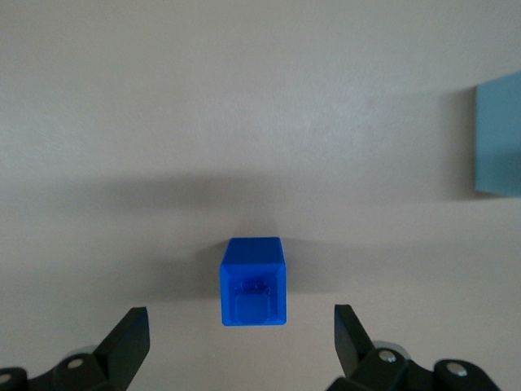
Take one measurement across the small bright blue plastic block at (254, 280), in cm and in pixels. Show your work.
Real size ≈ 4.4 cm
Endpoints: (221, 282), (285, 280)
Size in the image = √((285 - 221)² + (282 - 280)²) = 64 px
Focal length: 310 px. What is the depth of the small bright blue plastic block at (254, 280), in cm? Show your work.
Depth = focal length × real size / size in the image = 310 × 4.4 / 64 = 21.3 cm
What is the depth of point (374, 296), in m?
0.289
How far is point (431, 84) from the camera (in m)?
0.264
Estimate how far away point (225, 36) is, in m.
0.257
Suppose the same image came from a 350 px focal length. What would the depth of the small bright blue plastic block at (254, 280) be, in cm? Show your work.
Depth = focal length × real size / size in the image = 350 × 4.4 / 64 = 24.1 cm
